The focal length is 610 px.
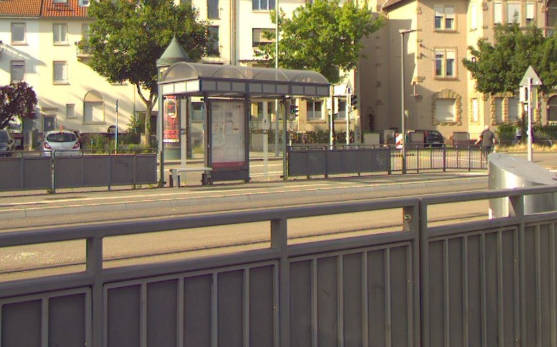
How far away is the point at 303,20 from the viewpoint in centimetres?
3926

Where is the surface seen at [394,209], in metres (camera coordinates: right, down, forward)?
(2.01, 0.61, 11.70)

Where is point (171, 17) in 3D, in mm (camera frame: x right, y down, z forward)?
(-6343, -8933, 35372)

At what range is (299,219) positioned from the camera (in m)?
10.2

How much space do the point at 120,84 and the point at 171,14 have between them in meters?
11.8

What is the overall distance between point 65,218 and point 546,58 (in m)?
41.0

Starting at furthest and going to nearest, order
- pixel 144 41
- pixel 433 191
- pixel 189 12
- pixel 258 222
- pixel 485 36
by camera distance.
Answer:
1. pixel 485 36
2. pixel 189 12
3. pixel 144 41
4. pixel 433 191
5. pixel 258 222

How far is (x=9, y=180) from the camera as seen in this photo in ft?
41.7

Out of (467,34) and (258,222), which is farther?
(467,34)

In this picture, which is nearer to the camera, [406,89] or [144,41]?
[144,41]

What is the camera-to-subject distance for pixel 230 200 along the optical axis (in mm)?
12726

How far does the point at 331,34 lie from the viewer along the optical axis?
40156 mm

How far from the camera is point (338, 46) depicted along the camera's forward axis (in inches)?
1592

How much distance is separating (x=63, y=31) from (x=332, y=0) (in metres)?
20.6

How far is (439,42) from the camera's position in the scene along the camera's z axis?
5454 centimetres

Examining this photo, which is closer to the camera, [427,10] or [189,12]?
[189,12]

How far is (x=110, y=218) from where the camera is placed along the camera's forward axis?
10033mm

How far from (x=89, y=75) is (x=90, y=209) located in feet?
124

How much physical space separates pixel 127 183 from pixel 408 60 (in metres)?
43.7

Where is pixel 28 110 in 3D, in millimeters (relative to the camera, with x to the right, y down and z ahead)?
(-17372, -4145, 39962)

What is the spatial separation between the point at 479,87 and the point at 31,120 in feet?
112

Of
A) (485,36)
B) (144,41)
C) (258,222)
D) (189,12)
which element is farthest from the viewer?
(485,36)

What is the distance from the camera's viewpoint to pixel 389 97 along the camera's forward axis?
58253 mm
